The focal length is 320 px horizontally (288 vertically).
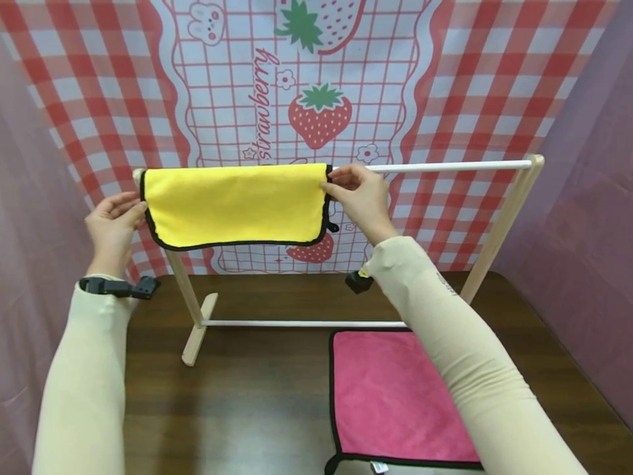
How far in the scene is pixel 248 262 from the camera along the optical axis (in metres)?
0.893

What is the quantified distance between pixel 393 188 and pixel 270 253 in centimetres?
36.5

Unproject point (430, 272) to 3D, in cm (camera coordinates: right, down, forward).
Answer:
(13.2, 4.5, 39.1)

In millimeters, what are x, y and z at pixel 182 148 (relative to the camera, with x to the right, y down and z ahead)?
(-280, -206, 643)

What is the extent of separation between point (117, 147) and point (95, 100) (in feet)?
0.339

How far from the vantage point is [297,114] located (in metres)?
0.622

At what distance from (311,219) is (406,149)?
324 millimetres

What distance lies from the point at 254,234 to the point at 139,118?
0.358m

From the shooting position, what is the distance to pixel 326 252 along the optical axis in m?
0.880

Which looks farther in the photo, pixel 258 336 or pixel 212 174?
pixel 258 336

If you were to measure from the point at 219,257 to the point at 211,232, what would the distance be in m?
0.374

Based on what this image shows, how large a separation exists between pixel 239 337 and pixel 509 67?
80.7 cm

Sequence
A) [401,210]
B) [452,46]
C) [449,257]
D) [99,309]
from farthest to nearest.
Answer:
[449,257] → [401,210] → [452,46] → [99,309]

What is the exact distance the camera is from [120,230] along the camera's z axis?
42.1 cm

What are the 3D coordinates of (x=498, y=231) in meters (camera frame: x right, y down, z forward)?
(0.310, -0.011, 0.584)

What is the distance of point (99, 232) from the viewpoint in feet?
1.341

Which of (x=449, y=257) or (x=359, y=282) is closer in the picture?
(x=359, y=282)

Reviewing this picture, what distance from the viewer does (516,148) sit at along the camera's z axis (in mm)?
714

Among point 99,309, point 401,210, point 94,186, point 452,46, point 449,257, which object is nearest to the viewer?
point 99,309

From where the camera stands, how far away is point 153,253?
85.2 cm

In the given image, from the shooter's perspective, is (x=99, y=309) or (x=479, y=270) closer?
(x=99, y=309)

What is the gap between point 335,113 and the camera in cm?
63.9

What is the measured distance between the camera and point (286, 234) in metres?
0.525
